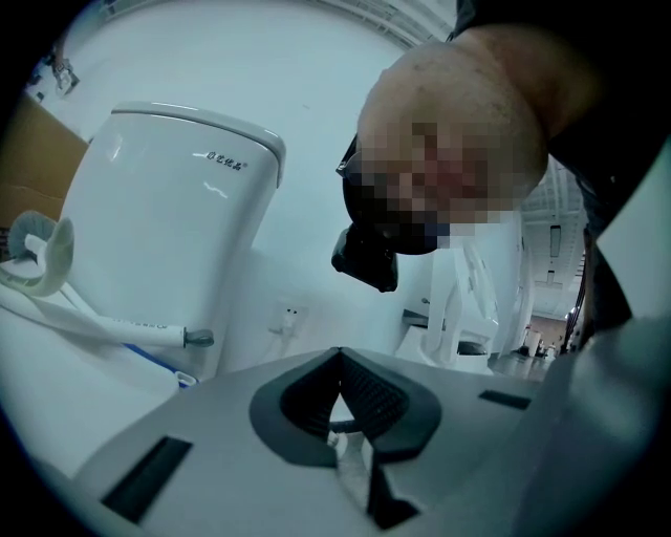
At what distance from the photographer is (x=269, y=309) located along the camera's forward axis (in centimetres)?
36.1

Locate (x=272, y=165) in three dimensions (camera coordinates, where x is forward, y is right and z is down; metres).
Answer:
(0.163, -0.076, -0.126)

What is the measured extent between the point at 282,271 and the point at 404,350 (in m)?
0.447

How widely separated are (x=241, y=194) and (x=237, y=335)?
0.334 metres

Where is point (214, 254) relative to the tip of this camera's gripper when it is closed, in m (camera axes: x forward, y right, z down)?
(0.032, -0.134, -0.070)

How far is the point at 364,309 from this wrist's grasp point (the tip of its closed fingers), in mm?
360

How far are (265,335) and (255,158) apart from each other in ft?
1.210

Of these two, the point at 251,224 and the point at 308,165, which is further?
the point at 308,165

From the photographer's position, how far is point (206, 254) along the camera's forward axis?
0.138m

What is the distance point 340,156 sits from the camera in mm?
401

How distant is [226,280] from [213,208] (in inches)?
3.24

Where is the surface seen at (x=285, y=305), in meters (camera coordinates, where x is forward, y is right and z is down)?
(0.375, -0.122, 0.089)

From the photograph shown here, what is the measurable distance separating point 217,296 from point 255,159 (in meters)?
0.159

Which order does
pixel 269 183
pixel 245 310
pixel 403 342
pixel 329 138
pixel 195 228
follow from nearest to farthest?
pixel 195 228 → pixel 269 183 → pixel 245 310 → pixel 329 138 → pixel 403 342

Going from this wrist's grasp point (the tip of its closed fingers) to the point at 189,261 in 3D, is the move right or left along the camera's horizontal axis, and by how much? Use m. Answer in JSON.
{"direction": "left", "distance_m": 0.161}

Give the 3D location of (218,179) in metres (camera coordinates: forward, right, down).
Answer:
(0.136, -0.127, -0.098)

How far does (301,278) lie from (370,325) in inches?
10.16

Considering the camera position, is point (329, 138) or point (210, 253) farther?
point (329, 138)

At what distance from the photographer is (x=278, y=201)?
0.354 meters

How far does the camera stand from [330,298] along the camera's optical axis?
0.415 meters

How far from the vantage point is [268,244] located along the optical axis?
1.159 feet

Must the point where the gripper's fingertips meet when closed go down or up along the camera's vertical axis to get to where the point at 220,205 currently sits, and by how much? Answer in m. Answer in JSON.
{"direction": "up", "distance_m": 0.122}

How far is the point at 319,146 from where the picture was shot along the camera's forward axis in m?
0.377

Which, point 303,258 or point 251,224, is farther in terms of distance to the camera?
point 303,258

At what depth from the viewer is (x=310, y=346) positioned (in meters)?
0.404

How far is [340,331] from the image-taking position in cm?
43.1

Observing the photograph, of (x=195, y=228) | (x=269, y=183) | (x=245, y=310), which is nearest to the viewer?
(x=195, y=228)
